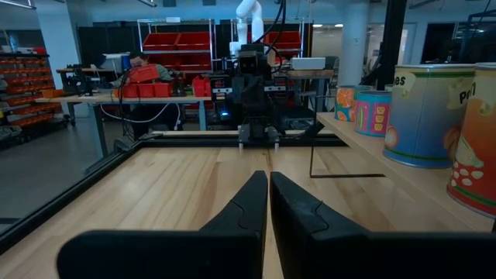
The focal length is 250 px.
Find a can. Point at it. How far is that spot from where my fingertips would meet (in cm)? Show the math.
Where the fingertips would meet: pixel (272, 185), depth ≈ 11.0 cm
Can: pixel (432, 86), depth ≈ 22.6 cm
Forward = object depth − fingertip depth = 22.6 − 11.0 = 11.6 cm
Right of the fingertips ≈ 15.7 cm
Down from the fingertips ≈ -6.9 cm
Distance = √(forward² + right² + down²) = √(11.6² + 15.7² + (-6.9)²) = 20.7 cm
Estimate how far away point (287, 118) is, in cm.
258.6
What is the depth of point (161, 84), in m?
2.278
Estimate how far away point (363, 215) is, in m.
0.427
